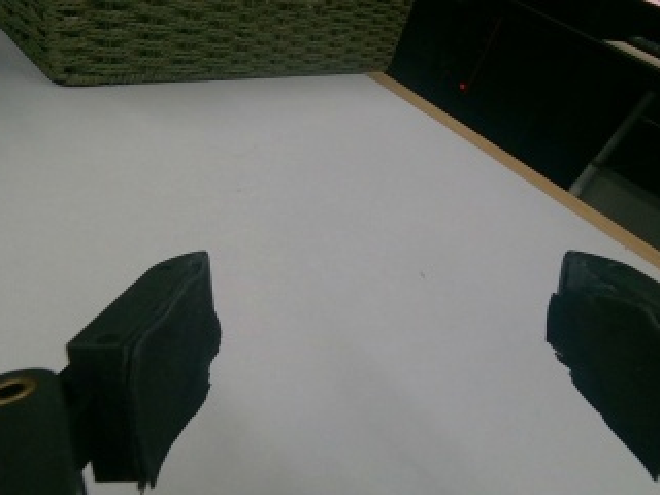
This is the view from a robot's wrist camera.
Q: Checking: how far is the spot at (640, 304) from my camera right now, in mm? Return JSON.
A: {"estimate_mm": 71}
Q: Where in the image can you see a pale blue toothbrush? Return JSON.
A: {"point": null}
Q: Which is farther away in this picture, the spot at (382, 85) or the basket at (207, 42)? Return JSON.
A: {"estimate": "spot at (382, 85)"}
